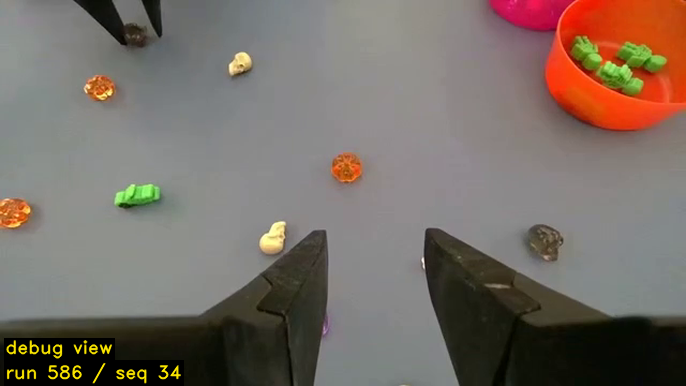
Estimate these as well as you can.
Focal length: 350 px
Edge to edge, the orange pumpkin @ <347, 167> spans 0.023 m.
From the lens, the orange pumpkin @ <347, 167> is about 0.265 m away.
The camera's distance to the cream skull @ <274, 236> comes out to 0.240 m.
